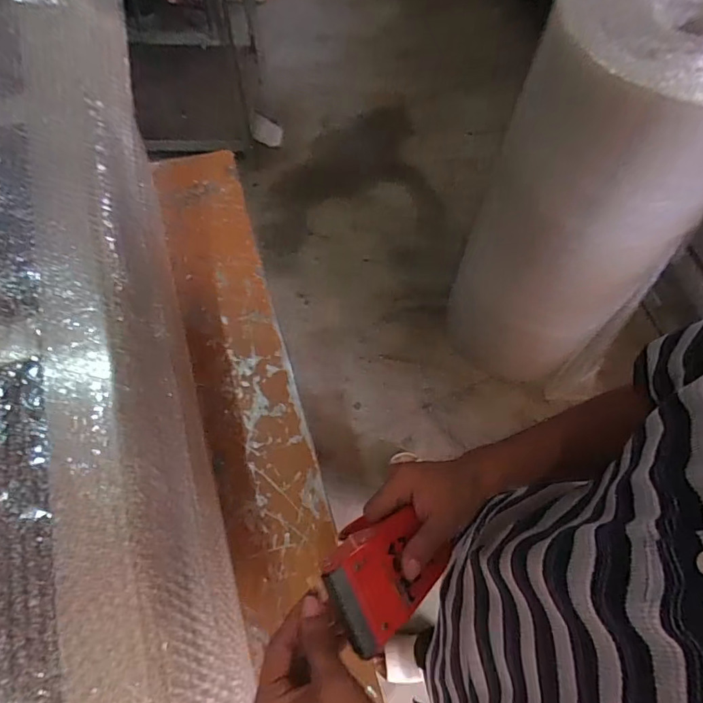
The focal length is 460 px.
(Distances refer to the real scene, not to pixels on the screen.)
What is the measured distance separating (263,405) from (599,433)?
0.499 meters

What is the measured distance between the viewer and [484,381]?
1665 mm

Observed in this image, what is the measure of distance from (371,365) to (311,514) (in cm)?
107.3

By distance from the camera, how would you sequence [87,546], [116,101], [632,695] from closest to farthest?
[632,695], [87,546], [116,101]

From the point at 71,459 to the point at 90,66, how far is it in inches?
23.35

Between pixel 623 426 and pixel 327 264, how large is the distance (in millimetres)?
1568

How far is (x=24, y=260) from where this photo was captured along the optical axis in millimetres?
501

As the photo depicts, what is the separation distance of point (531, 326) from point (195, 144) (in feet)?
5.441

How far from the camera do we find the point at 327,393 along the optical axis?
5.360 feet

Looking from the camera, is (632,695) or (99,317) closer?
(632,695)

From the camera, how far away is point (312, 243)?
201.3 centimetres

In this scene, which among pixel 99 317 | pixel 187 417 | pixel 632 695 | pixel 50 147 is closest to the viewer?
pixel 632 695

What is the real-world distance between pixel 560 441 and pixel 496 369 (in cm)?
117.4

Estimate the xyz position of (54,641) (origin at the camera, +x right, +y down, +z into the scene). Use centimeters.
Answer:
(-22.2, 22.0, 33.9)

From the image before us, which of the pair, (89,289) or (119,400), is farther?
(89,289)

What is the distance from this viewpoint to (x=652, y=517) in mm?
251

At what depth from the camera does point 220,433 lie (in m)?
0.719

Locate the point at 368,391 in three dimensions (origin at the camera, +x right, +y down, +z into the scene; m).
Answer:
(0.066, 0.153, 1.648)

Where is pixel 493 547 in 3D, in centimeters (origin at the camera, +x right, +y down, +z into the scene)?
(13.9, 19.2, 43.0)

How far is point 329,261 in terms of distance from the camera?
185.6 centimetres

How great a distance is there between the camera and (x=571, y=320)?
1298 mm

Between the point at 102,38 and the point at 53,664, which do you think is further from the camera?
the point at 102,38

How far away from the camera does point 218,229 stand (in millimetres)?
947
